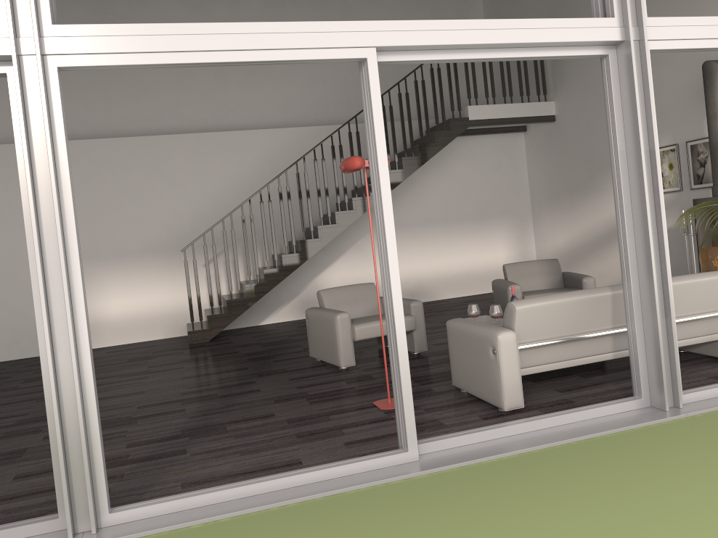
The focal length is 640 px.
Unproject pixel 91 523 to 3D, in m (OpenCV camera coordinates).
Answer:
(-1.22, 1.16, 2.98)

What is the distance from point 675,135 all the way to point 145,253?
7.33 meters

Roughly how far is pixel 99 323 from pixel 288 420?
19.0 ft

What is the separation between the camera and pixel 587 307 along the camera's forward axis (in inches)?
169

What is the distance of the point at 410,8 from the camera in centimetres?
1151

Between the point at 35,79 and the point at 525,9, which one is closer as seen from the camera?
the point at 35,79

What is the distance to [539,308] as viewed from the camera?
4.17 m

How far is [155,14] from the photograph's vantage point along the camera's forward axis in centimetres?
1034

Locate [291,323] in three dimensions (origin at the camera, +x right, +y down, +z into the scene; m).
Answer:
(-1.01, 0.82, 9.71)

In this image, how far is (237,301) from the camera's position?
348 inches

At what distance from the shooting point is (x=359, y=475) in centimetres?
334

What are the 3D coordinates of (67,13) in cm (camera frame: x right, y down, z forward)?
(-457, -402, 999)

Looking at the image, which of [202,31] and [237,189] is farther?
[237,189]

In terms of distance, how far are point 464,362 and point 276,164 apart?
6.16 metres

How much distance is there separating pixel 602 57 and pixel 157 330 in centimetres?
754

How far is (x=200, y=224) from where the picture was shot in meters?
9.66

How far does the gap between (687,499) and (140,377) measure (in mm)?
5428

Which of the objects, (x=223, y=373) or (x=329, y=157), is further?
(x=329, y=157)

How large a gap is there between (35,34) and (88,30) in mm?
226

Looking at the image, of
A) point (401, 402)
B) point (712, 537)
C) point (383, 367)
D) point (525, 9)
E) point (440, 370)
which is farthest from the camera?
point (525, 9)

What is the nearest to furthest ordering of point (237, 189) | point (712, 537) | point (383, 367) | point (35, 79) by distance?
point (712, 537) → point (35, 79) → point (383, 367) → point (237, 189)

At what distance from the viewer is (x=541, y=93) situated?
1040 centimetres

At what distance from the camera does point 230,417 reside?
15.8ft
